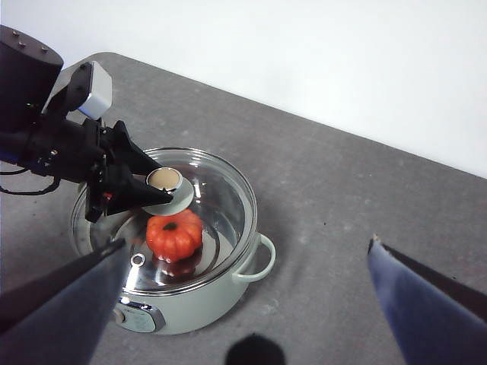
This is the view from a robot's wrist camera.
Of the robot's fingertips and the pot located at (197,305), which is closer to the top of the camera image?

The robot's fingertips.

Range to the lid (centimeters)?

54.2 centimetres.

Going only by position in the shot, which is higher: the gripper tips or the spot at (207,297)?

The gripper tips.

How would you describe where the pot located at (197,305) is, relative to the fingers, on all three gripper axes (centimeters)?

6.2 centimetres left, 21.8 centimetres down, 21.9 centimetres forward.

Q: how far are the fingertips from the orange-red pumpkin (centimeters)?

35.5 centimetres.

